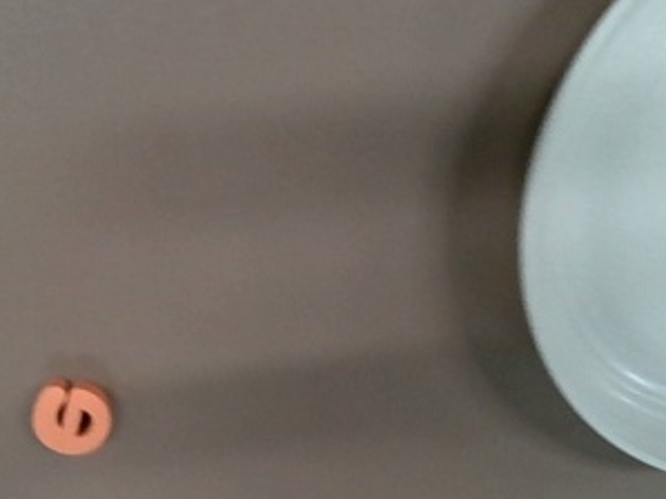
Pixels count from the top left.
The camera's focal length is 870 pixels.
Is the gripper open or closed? Can't tell, it's not visible
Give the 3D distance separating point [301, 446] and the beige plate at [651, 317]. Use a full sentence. The distance from point [301, 446] to the beige plate at [651, 317] is 0.126 m.
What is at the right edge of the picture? It looks like part of a white plate or shallow dish.
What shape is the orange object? It is rounded, like a letter e or a similar character.
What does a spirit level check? Whether a surface is level
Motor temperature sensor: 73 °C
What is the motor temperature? The motor temperature is 73 °C.
